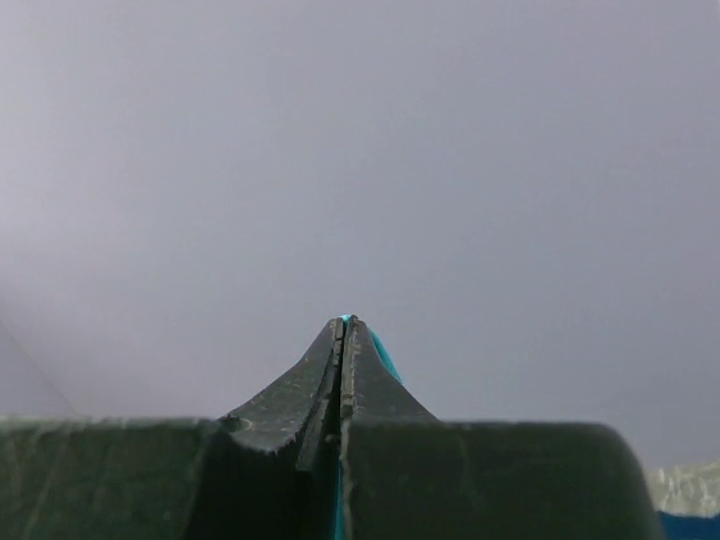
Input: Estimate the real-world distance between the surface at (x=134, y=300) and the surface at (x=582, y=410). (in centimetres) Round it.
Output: Estimated: 73 cm.
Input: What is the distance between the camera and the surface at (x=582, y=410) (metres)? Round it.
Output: 0.75 m from the camera.
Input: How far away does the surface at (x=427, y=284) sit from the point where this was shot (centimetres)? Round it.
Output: 71 cm from the camera.
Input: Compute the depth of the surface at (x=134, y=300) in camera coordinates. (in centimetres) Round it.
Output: Somewhere near 82 cm.
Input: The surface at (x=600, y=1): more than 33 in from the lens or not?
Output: Nope
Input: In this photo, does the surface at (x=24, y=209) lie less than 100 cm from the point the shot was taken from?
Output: Yep
